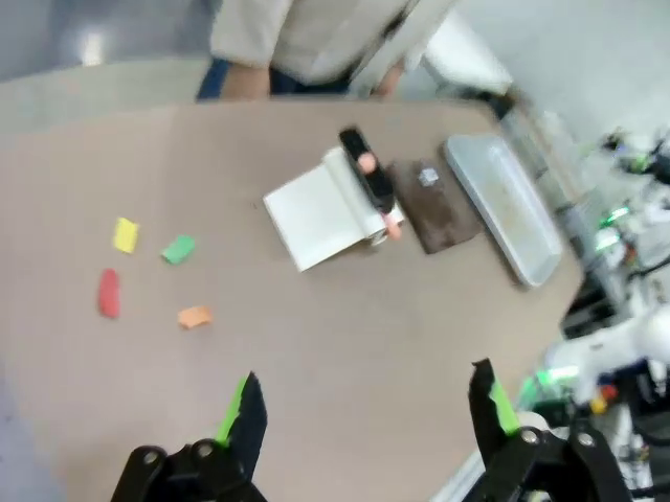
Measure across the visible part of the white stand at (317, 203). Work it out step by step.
Physical size ≈ 10.0 cm
Opposite edges: (303, 175), (342, 249)
Apparent size = sqrt((342 - 303)^2 + (249 - 175)^2) = 84 px
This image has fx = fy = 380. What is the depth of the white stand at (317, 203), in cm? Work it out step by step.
Distance = focal length * physical size / apparent size = 380 * 10.0 / 84 = 45.2 cm
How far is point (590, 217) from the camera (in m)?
1.782
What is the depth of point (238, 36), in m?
0.516
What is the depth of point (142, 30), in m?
1.462
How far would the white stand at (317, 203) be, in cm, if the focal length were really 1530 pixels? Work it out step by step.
Distance = focal length * physical size / apparent size = 1530 * 10.0 / 84 = 182.1 cm
